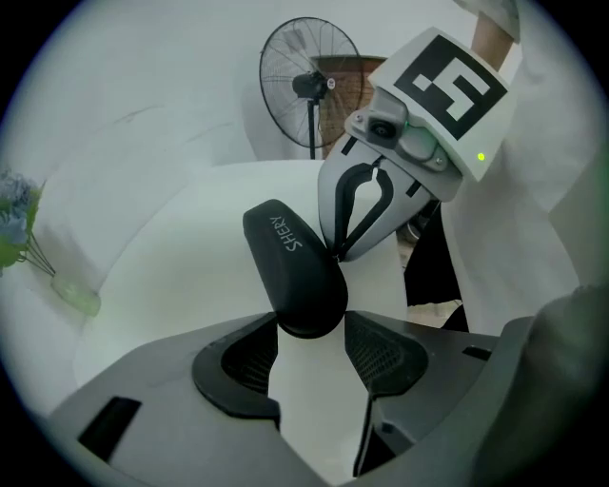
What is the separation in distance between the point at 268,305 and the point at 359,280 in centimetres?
10.6

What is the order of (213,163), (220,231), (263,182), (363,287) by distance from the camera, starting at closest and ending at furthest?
(363,287) < (220,231) < (263,182) < (213,163)

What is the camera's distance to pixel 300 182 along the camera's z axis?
0.31 metres

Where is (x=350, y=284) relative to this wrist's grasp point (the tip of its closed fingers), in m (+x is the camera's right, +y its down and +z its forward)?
(0.040, -0.006, 0.045)

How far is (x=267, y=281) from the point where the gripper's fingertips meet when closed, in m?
0.05

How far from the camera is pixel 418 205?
0.10 metres

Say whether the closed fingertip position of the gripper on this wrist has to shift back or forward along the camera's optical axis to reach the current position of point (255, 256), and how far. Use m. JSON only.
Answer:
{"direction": "forward", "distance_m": 0.032}

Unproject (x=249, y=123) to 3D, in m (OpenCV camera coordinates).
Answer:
(-0.308, -0.634, 0.603)

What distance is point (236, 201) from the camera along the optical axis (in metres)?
0.29

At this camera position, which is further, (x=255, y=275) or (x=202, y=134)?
(x=202, y=134)

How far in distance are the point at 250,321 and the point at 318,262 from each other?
7.1 centimetres

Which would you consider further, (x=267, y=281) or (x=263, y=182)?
(x=263, y=182)

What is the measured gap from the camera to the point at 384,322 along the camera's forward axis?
76 mm

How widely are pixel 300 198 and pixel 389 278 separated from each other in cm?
20.7

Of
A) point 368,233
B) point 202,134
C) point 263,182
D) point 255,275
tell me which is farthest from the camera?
point 202,134

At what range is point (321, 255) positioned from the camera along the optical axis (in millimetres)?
125

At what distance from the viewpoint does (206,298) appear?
15.6 centimetres

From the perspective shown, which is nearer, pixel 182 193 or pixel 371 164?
pixel 371 164

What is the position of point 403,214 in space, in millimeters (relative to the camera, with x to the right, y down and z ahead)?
(81, -24, 108)

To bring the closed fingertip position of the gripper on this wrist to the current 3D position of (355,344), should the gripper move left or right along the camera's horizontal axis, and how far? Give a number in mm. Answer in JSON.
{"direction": "right", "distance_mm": 28}

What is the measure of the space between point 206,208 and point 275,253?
0.885 ft

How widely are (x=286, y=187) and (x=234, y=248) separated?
17.5cm

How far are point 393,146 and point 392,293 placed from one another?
0.14m

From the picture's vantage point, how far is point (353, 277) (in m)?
0.16

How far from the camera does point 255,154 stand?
70.8 centimetres

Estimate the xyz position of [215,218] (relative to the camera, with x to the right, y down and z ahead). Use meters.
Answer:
(-0.185, -0.049, 0.258)

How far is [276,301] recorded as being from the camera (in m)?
0.12
